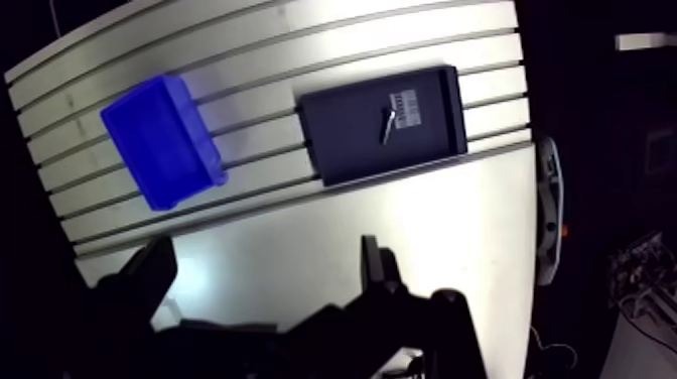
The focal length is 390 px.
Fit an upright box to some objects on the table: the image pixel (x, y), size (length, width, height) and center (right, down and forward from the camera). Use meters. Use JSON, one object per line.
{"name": "blue plastic bin", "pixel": [158, 130], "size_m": [0.171, 0.115, 0.073], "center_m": [-0.228, -0.067, 0.473]}

